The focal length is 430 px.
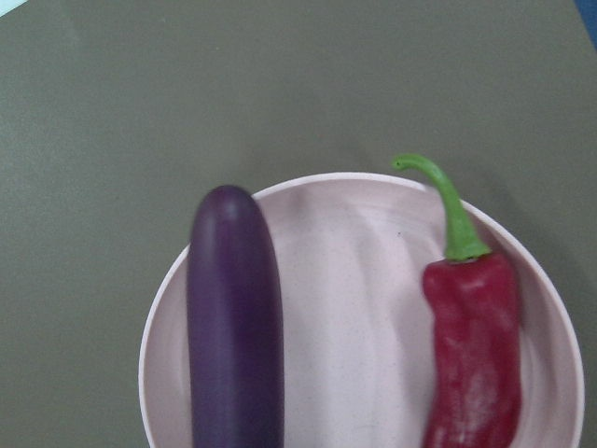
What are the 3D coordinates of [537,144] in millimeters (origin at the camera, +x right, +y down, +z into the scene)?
(113, -39, 205)

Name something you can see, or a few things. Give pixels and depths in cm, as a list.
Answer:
- pink plate [354,309]: 21.7 cm
- eggplant [235,318]: 17.7 cm
- chili [471,346]: 18.9 cm

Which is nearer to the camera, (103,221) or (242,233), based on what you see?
(242,233)

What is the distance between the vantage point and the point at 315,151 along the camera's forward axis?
220mm

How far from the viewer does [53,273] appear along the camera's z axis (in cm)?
24.1

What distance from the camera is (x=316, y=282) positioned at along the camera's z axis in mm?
219

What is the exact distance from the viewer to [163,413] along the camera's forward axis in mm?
217

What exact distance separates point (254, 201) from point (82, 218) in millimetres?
107

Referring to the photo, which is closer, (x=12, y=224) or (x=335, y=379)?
(x=335, y=379)

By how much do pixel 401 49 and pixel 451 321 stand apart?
0.432 ft

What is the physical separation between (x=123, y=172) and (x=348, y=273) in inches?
5.16

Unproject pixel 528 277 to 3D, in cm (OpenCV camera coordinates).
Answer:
(10.0, 2.3, 18.9)

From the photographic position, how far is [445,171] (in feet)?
0.693

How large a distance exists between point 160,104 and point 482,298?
0.185 meters

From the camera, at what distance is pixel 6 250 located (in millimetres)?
244

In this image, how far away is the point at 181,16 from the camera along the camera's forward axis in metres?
0.226

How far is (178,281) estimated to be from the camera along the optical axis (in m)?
0.210
